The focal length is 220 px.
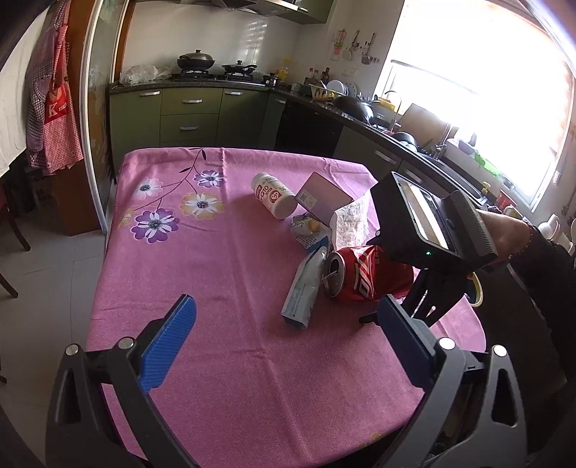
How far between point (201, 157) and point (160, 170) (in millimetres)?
91

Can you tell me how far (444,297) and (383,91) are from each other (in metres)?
1.77

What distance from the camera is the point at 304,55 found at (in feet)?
5.45

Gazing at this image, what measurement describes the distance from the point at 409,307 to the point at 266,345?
14.7 cm

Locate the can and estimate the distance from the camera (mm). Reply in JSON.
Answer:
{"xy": [364, 274], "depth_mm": 231}

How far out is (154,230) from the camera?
0.881ft

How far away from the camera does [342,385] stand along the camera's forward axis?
18.0cm

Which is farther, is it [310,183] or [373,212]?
[373,212]

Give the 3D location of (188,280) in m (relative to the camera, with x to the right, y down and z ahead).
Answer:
(-0.109, 0.050, 0.229)

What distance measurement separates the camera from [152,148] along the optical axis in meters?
0.39

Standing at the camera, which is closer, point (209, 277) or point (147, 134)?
point (209, 277)

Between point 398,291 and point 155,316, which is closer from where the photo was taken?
point 155,316

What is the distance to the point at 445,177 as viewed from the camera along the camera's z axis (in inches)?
27.43

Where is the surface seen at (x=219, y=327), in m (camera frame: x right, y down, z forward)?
(-0.066, 0.091, 0.200)

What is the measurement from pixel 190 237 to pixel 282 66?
2320 millimetres

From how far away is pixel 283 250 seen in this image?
0.30m

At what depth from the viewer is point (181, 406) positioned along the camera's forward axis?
0.13 meters

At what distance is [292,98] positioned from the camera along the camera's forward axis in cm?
133.0
